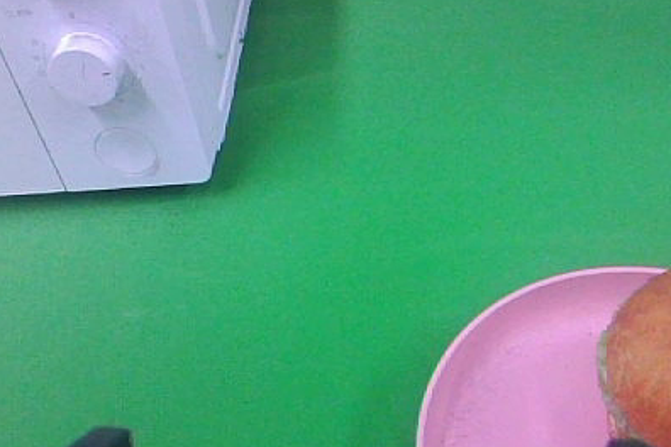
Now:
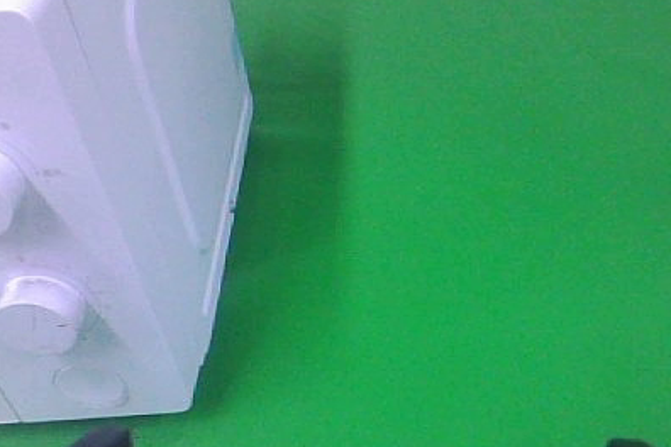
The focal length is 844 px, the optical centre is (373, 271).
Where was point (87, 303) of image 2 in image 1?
[125, 62]
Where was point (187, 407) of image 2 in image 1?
[208, 178]
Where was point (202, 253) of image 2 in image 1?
[217, 58]
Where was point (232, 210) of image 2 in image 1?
[241, 40]
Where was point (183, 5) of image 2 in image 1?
out of view
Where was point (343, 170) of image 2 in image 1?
[338, 16]
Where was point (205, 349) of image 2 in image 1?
[221, 138]
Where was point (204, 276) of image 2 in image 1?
[218, 79]
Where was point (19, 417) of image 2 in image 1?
[65, 186]
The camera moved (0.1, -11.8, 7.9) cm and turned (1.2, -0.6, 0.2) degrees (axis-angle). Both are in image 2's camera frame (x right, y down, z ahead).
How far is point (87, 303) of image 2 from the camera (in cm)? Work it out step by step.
Match in image 1: (125, 62)
Lens distortion: small
Corrected for the turn = (125, 62) rotated by (-1.2, 0.6, -0.2) degrees = (135, 82)
Parallax in y = 82 - 303 = -221 px
Pixels from centre = 82 - 271 = -189 px
Depth = (focal length * move down - pixels from centre * move ahead) / parallax = (844 * (-11.8) - (-189) * 7.9) / (-221) = (-9959.2 - (-1493.1)) / (-221) = -8466.1 / (-221) = 38.3 cm
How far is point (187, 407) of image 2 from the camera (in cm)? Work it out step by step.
Match in image 1: (208, 178)
Lens distortion: small
Corrected for the turn = (208, 178) rotated by (-1.2, 0.6, -0.2) degrees = (217, 197)
Parallax in y = 197 - 407 = -210 px
Pixels from centre = 197 - 271 = -74 px
Depth = (focal length * move down - pixels from centre * move ahead) / parallax = (844 * (-11.8) - (-74) * 7.9) / (-210) = (-9959.2 - (-584.6)) / (-210) = -9374.6 / (-210) = 44.6 cm
